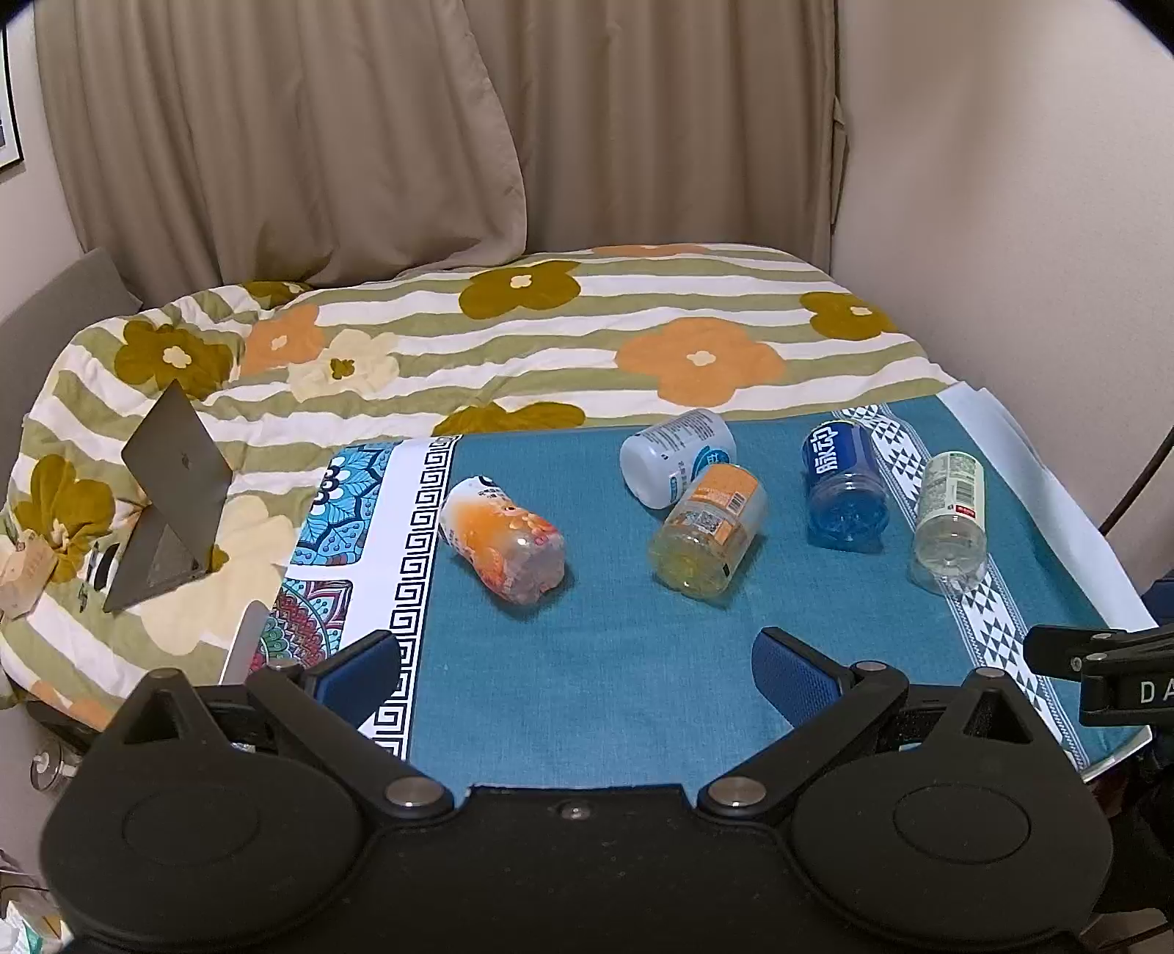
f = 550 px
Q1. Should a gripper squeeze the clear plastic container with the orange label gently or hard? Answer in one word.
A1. Gently

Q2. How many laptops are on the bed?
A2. There is one laptop on the bed.

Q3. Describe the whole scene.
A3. A black gripper reaches toward a table covered with a teal cloth that has patterned borders, where several plastic containers are lying. Behind it is a bed with a striped, flowered cover and an open grey laptop on the left. Beige curtains hang at the back of the room.

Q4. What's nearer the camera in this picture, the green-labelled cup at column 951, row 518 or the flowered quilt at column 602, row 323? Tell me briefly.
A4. The green-labelled cup, by the look of it.

